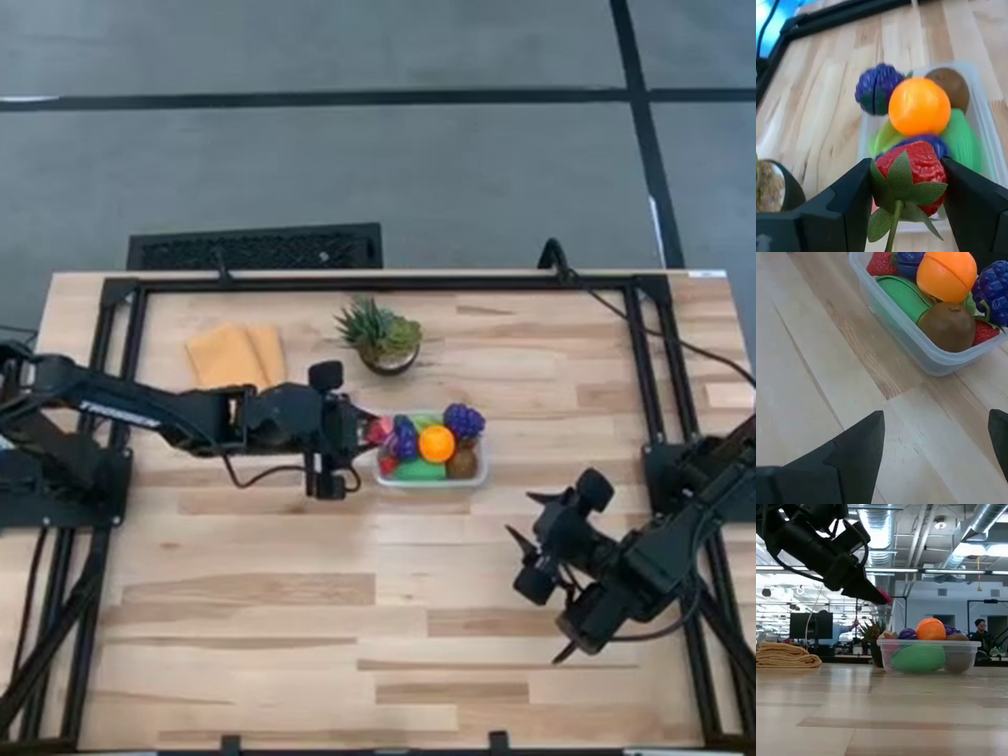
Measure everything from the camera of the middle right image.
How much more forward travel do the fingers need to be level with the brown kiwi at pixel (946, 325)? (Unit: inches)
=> In the pointing direction, the distance still to close between the jaws and the brown kiwi at pixel (946, 325) is 3.7 inches.
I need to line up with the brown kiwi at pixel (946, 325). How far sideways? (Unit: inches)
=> The side-to-side move that centers the gripper on the brown kiwi at pixel (946, 325) is 0.6 inches right.
